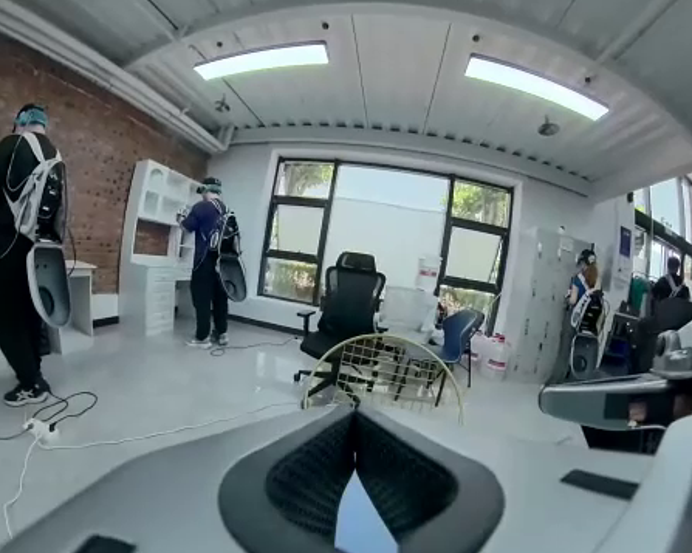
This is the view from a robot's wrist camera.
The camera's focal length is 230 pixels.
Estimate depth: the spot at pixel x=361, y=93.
7.1ft
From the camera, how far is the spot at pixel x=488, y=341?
7.7ft
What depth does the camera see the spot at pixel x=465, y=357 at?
7.8ft
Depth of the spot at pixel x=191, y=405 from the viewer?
3.9ft
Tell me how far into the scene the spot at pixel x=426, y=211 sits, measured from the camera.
10.1ft
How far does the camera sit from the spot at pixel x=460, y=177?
9.9ft
